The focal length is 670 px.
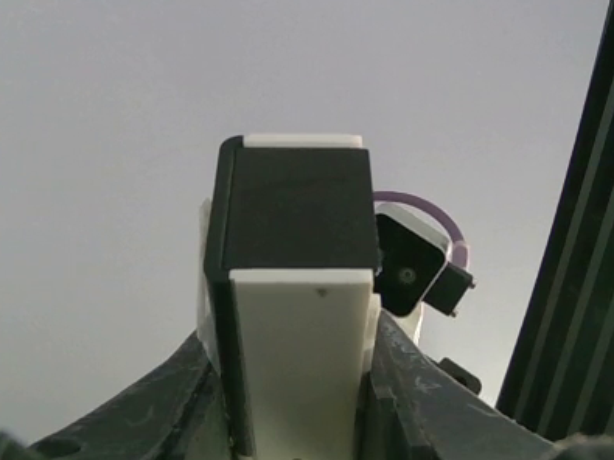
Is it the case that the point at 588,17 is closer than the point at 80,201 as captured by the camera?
No

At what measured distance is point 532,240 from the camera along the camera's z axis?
91.5 centimetres

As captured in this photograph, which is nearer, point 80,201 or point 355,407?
point 355,407

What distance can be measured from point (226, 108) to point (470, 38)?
0.986 feet

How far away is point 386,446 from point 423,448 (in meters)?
0.020

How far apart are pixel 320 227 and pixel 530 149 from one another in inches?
32.86

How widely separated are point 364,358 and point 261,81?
676 mm

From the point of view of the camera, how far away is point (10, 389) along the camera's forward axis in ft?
2.608

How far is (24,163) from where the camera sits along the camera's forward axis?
0.710 metres

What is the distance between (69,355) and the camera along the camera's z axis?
0.801 meters

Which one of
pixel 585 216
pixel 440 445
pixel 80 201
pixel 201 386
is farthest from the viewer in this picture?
pixel 585 216

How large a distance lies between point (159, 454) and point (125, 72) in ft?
2.260

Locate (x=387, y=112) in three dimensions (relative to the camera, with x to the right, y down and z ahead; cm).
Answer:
(9.6, -14.0, 79.8)

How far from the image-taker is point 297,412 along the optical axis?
0.109m

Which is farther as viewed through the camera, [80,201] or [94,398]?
[94,398]

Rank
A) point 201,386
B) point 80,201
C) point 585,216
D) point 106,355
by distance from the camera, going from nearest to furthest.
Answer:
1. point 201,386
2. point 80,201
3. point 106,355
4. point 585,216

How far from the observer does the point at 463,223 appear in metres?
0.878

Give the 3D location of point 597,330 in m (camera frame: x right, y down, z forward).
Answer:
(1.032, 0.356, 2.348)

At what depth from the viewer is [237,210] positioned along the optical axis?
0.093m

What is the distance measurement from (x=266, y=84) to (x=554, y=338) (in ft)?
6.968

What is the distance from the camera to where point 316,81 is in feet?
2.504

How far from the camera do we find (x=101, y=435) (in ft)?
0.244

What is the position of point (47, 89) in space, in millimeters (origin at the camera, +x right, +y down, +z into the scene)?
(-268, -145, 691)
